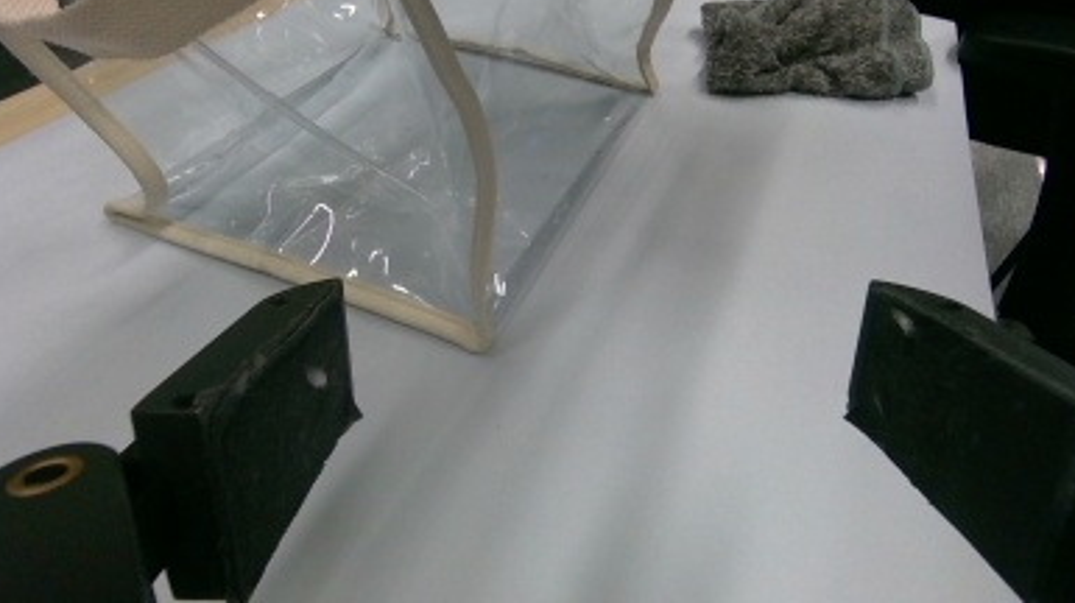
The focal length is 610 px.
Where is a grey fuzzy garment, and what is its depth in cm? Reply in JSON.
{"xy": [825, 40], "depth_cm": 41.5}
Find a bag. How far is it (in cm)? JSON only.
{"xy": [372, 107], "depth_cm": 37.4}
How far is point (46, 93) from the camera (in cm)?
35.6
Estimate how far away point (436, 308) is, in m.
0.261
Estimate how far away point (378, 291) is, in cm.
26.7
